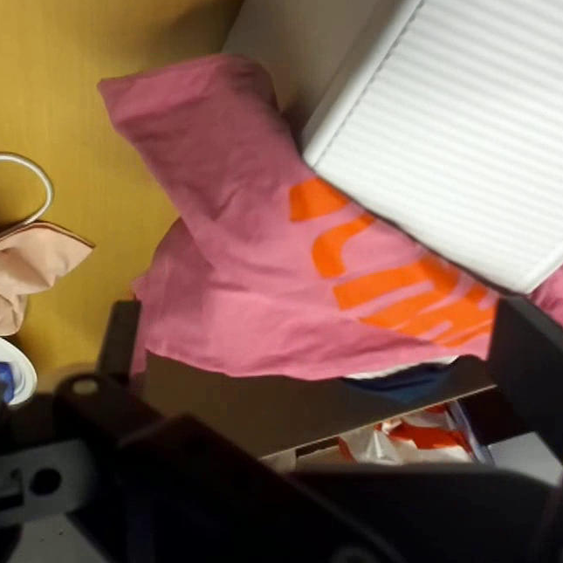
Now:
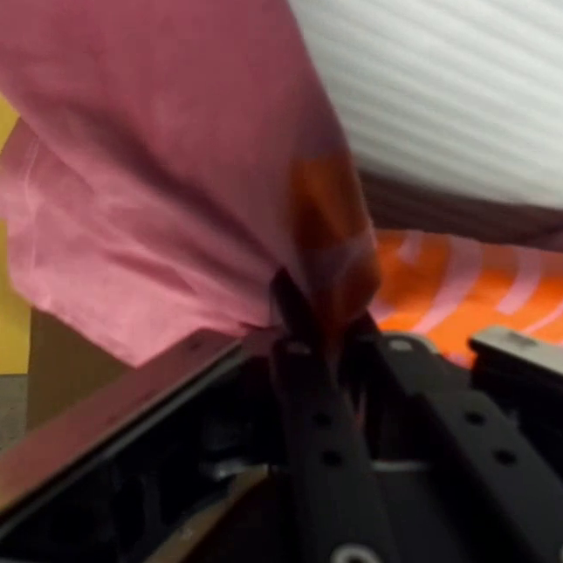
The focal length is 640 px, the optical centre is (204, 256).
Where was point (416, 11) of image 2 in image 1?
[384, 200]
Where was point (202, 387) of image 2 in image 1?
on the gripper
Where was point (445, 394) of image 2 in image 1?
on the gripper
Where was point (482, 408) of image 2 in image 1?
on the gripper
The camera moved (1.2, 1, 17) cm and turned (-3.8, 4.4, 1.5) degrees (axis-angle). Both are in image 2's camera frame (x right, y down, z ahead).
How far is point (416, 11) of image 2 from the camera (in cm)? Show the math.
In image 1: (384, 200)
Lens distortion: small
Without the rotation = (384, 200) rotated by (3.8, -4.4, -1.5) degrees = (331, 154)
Shift in y = 154 - 11 = 143 px
Pixels from centre = 154 - 256 = -102 px
Depth = (focal length * move down - pixels from centre * move ahead) / shift = (640 * 1 - (-102) * 17) / 143 = (640 - (-1734)) / 143 = 2374 / 143 = 16.6 cm
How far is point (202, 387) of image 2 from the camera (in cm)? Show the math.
In image 1: it moves with the camera, so can't triangulate
Estimated depth ≈ 11.2 cm
